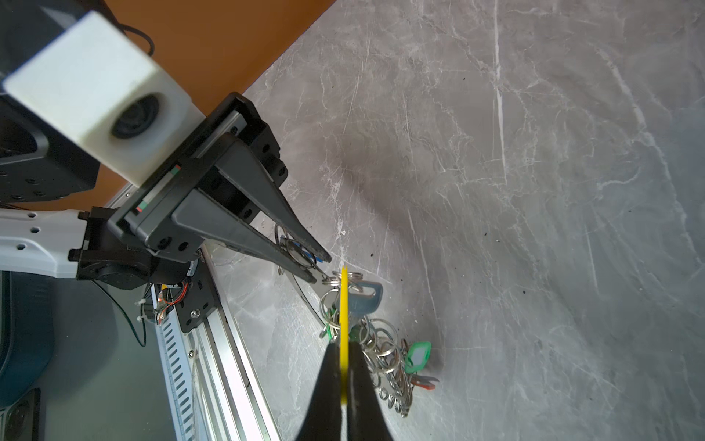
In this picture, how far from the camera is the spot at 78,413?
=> 39.8 centimeters
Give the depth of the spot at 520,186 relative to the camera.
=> 28.2 centimeters
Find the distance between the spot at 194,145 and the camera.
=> 14.3 centimeters
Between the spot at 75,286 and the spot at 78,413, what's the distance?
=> 23.8 centimeters
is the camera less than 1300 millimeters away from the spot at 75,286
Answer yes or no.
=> Yes
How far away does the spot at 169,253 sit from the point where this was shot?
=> 15.0 centimeters
